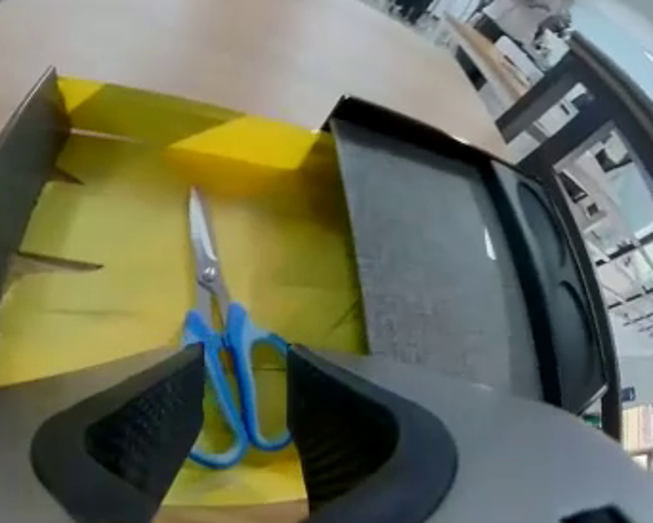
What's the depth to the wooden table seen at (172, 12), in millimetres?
214 mm
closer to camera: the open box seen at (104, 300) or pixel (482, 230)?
the open box seen at (104, 300)
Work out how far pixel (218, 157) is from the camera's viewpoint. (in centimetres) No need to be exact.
18 cm
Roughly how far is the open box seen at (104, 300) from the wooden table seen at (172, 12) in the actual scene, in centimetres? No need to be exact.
32 cm
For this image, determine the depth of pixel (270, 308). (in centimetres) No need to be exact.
17 cm
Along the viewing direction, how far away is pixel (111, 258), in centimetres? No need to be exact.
13 cm
